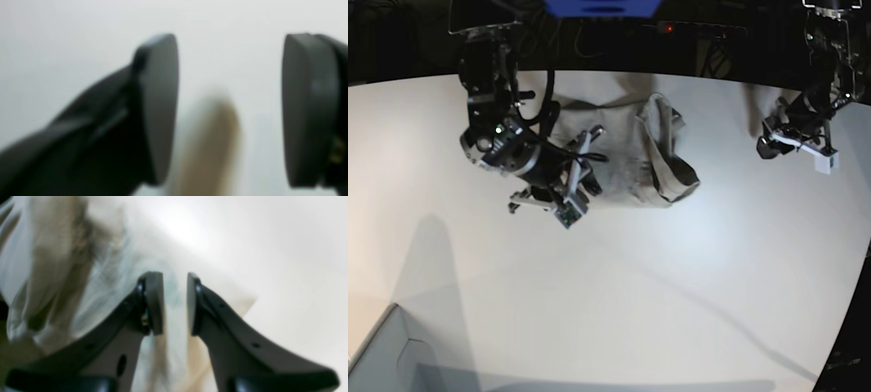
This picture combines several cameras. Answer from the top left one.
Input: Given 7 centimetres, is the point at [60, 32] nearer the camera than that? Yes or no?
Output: no
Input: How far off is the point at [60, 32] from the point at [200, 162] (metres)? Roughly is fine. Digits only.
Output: 0.08
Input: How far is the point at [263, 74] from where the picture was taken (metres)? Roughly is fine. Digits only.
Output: 0.16
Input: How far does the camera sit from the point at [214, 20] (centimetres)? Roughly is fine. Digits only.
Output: 15
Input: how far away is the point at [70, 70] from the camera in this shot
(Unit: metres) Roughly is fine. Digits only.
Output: 0.14
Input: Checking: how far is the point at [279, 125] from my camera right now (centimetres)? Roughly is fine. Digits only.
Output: 16
